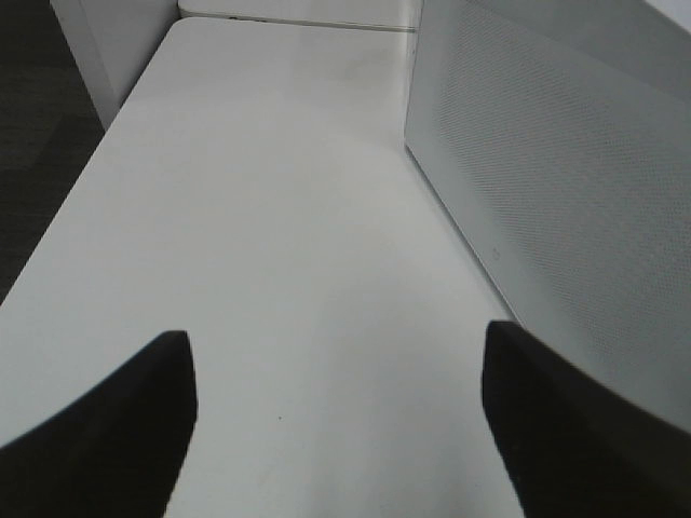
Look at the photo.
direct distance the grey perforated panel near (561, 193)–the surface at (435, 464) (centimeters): 19
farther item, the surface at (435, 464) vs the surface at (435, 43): surface at (435, 43)
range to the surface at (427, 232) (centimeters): 48
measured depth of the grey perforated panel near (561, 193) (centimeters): 32
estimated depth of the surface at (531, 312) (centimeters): 39
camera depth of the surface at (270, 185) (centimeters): 52
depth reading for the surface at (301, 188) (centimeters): 51
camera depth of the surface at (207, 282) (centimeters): 44
